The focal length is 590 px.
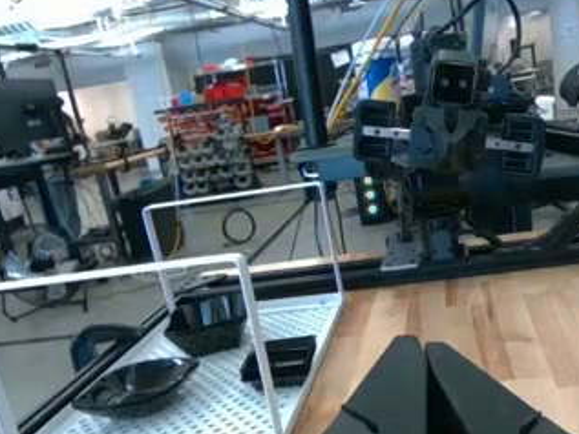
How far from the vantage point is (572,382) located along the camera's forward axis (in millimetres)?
345

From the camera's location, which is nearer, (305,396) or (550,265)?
(305,396)

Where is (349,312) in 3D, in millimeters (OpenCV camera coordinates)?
(55, 86, 524)

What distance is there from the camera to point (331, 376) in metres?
0.433

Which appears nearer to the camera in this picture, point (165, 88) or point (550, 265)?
point (550, 265)

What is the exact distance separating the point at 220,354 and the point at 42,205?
149.67 inches

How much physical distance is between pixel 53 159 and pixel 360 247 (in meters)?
3.702

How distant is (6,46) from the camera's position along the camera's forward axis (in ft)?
14.649

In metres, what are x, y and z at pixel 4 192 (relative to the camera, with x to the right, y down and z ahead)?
(-1.868, -0.151, 4.259)

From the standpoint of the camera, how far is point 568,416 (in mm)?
317

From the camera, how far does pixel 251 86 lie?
3979mm

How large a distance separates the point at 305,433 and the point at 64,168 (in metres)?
3.998

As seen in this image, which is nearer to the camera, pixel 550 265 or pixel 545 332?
pixel 545 332

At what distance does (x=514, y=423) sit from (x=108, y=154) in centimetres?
437.1

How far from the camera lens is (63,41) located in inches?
174.64

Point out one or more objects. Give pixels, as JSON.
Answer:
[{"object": "shallow dish", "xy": [130, 380]}]

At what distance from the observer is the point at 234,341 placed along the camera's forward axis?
531 millimetres

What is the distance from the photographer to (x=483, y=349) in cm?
40.9
